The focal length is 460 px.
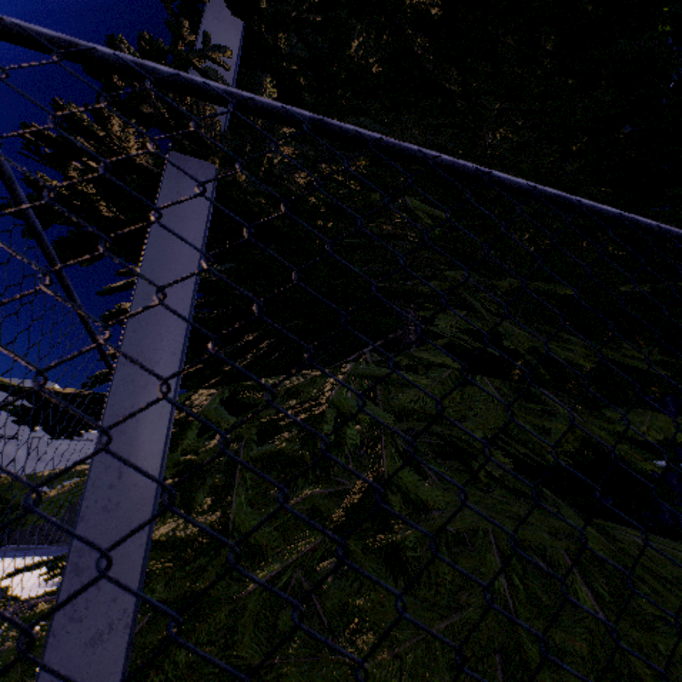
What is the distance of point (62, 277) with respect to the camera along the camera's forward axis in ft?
5.25

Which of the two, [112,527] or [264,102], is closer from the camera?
[264,102]

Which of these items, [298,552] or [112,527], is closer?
[112,527]

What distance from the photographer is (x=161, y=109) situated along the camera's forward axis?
4.86 ft

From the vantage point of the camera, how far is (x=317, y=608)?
6.94ft

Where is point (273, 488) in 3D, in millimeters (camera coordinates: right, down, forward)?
(-411, 894, 2919)

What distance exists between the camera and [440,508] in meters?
2.32

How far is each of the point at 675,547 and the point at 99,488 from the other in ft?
9.33

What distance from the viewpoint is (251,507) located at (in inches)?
102

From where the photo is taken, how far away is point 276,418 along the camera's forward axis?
228 centimetres

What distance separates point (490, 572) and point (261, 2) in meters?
2.74

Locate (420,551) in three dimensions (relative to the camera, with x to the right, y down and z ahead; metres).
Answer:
(0.39, 1.01, 2.31)

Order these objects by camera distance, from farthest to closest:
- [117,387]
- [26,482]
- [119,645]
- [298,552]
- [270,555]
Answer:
[270,555], [298,552], [117,387], [119,645], [26,482]

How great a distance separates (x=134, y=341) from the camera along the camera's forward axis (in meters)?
1.40

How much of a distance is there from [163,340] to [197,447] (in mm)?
1907

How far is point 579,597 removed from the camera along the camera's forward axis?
1960mm

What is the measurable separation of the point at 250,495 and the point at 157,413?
1494mm

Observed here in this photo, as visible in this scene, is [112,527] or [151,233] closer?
[112,527]

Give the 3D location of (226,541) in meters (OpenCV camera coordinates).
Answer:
(-0.15, 0.25, 0.62)

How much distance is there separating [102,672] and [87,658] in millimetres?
46

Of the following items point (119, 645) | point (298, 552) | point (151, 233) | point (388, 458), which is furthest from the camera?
point (388, 458)

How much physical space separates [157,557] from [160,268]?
1.70 metres

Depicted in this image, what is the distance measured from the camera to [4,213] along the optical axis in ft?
2.15
